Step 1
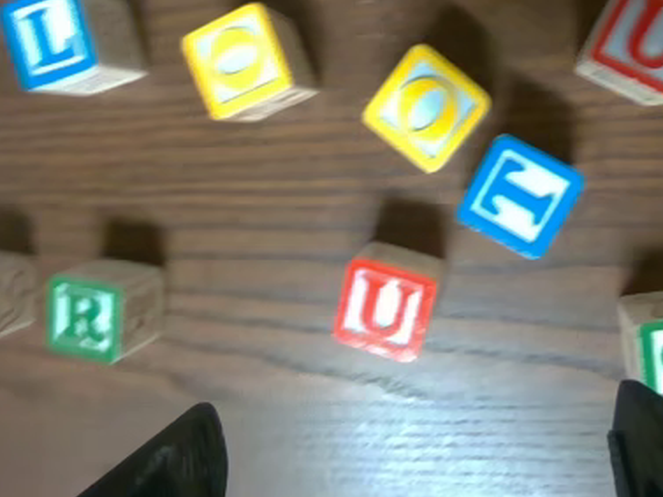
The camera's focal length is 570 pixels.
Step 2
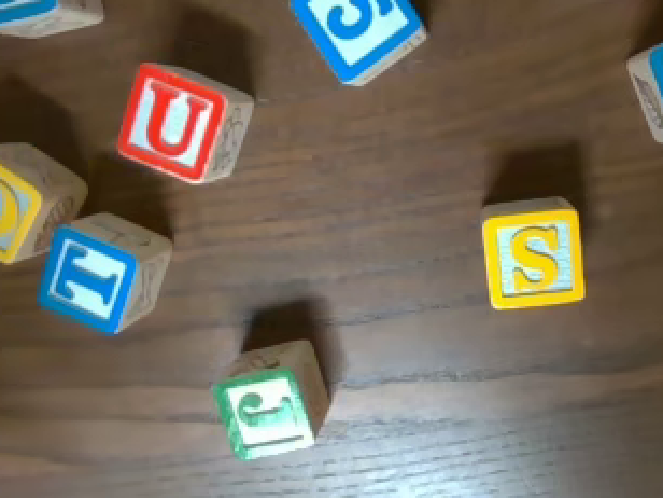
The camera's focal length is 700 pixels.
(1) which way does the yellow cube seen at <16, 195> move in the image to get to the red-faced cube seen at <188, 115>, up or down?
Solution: up
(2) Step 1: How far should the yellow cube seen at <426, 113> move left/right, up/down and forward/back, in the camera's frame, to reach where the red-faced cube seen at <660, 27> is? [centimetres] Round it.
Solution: right 7 cm, up 2 cm, back 1 cm
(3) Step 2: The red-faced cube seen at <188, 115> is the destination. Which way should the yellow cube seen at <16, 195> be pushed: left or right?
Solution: right
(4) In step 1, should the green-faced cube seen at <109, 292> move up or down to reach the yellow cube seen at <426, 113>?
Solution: up
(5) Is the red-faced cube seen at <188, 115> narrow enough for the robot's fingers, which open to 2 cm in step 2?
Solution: no
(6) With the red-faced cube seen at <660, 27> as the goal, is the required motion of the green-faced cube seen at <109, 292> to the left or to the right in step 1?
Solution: right
